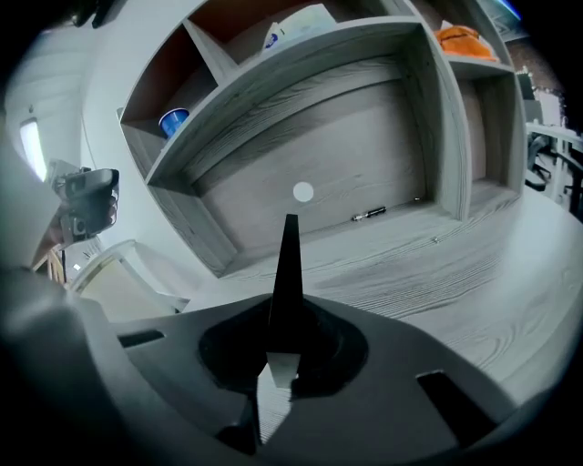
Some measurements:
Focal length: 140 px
the pen at <370, 214> camera depth	315 millimeters
the point at <265, 189> depth value	346 millimeters
distant one of the point at <243, 174>, the point at <181, 248>	The point at <181, 248>
range to the point at <380, 197>	296 millimeters
camera depth of the point at <292, 164>	299 millimeters
